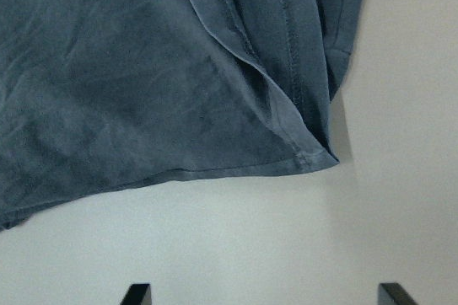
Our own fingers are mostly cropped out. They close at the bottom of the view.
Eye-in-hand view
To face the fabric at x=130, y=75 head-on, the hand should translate 9 centimeters left and 10 centimeters up.
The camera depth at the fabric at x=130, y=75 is 28 centimeters.
